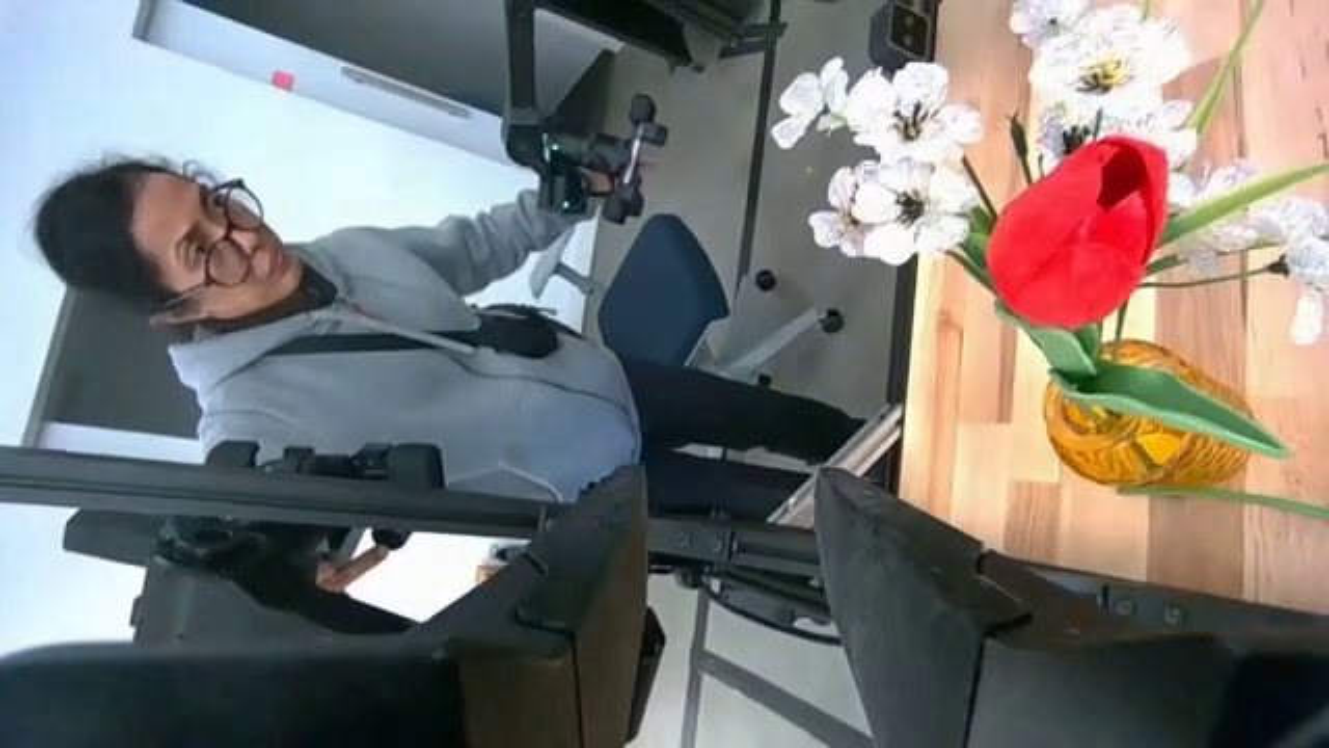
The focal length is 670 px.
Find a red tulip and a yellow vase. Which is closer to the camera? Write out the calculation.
Red tulip: pixel (1076, 231), depth ≈ 12.4 cm
Yellow vase: pixel (1124, 449), depth ≈ 31.4 cm
Depths: 12.4 < 31.4
Closer to the camera: red tulip
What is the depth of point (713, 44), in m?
2.817
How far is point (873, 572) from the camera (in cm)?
8.1
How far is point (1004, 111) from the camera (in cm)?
50.7
